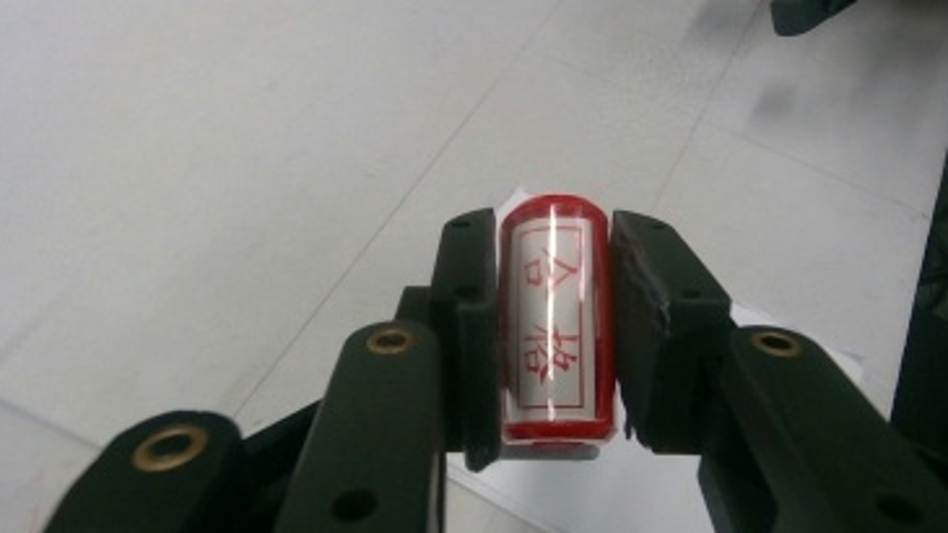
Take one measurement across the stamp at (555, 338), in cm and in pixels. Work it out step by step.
Actual size ≈ 4.6 cm
Edges: (553, 195), (558, 440)
Apparent size = √((558 − 553)² + (440 − 195)²) = 245 px
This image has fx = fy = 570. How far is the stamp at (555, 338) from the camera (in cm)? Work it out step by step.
Depth = focal length × actual size / apparent size = 570 × 4.6 / 245 = 10.7 cm
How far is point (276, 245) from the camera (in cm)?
21.8
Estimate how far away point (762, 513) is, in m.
0.074
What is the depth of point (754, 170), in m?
0.249
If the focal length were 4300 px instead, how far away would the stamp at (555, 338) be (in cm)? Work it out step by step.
Depth = focal length × actual size / apparent size = 4300 × 4.6 / 245 = 80.7 cm
